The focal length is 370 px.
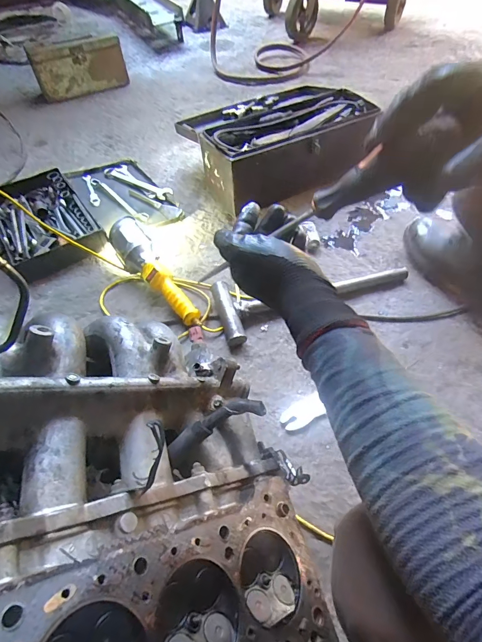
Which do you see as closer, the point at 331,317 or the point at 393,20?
the point at 331,317

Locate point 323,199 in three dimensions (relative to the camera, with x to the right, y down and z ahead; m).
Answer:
(0.066, -0.097, 0.294)

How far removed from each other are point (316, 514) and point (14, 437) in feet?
1.292

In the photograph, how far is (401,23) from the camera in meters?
1.839

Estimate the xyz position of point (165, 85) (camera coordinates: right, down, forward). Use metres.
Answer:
(-0.294, -0.915, 1.427)

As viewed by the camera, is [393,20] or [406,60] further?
[393,20]

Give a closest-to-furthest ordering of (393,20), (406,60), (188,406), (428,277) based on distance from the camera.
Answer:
(188,406)
(428,277)
(406,60)
(393,20)

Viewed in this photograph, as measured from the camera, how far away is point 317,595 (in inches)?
14.27

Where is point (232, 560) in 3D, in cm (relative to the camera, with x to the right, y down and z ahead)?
(-0.7, 21.1, 32.5)

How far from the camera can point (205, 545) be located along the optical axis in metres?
0.312

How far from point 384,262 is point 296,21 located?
160.1 centimetres

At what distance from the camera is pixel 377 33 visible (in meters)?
1.797

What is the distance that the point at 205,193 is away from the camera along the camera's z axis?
0.984m

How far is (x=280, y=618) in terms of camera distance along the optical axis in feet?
1.066

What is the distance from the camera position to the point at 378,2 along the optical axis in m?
1.705

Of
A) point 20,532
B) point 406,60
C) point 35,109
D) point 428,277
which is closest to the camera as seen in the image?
point 20,532

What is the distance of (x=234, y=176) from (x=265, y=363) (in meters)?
0.448

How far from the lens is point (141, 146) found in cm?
115.3

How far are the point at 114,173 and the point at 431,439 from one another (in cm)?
105.6

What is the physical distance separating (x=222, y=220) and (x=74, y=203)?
14.07 inches

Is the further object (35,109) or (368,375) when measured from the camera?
(35,109)

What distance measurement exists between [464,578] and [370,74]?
1.794 metres

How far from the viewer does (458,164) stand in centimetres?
23.6
